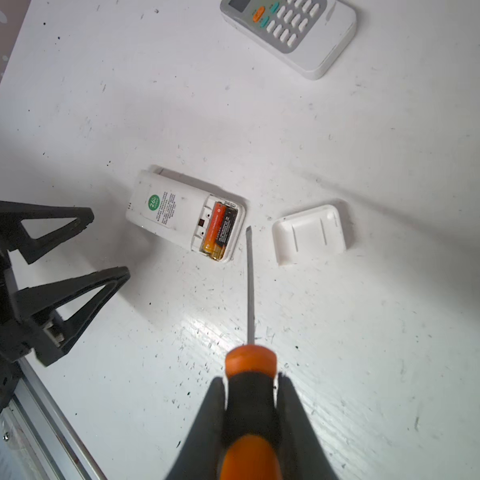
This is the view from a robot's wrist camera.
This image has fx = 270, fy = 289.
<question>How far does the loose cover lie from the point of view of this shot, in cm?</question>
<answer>Around 21.4 cm</answer>
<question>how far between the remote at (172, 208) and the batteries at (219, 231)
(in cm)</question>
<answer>Around 5.4 cm</answer>
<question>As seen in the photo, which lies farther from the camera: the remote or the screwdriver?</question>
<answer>The remote</answer>
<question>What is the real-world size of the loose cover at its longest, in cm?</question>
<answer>Around 5.6 cm</answer>
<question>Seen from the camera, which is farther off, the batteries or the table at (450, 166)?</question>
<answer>The batteries</answer>
